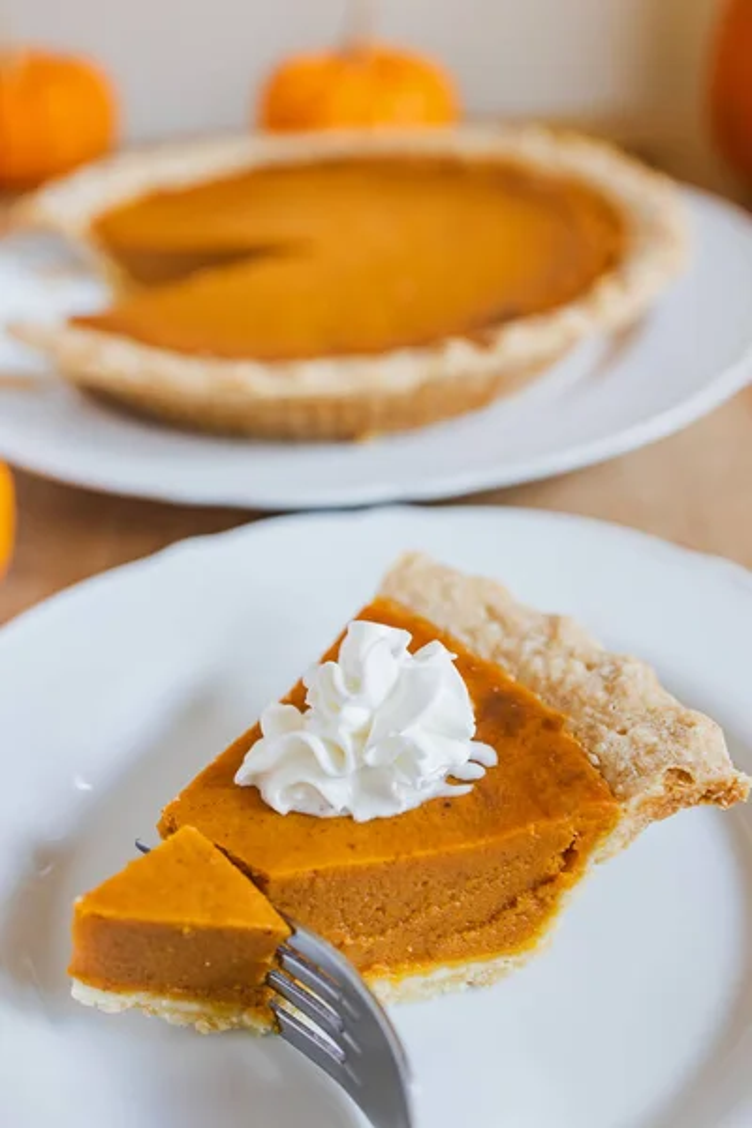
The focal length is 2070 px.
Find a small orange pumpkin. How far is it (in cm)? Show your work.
Position in the image: (358, 91)
Edge pixels: (262, 94), (454, 87)
Span in pixels = √((454 − 262)² + (94 − 87)²) = 192 px
Actual span ≈ 8.9 cm
Depth = focal length × actual span / span in pixels = 2070 × 8.9 / 192 = 96.0 cm
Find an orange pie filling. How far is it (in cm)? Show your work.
Position in the image: (352, 256)
Edge pixels: (74, 320), (623, 234)
Span in pixels = √((623 − 74)² + (320 − 234)²) = 556 px
Actual span ≈ 21.6 cm
Depth = focal length × actual span / span in pixels = 2070 × 21.6 / 556 = 80.4 cm
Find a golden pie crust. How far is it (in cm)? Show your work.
Position in the image: (360, 375)
Edge pixels: (21, 335), (681, 250)
Span in pixels = √((681 − 21)² + (335 − 250)²) = 665 px
Actual span ≈ 22.8 cm
Depth = focal length × actual span / span in pixels = 2070 × 22.8 / 665 = 71.0 cm
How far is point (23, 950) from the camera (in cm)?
54.1
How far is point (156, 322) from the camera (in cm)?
75.2
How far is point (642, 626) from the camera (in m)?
0.61
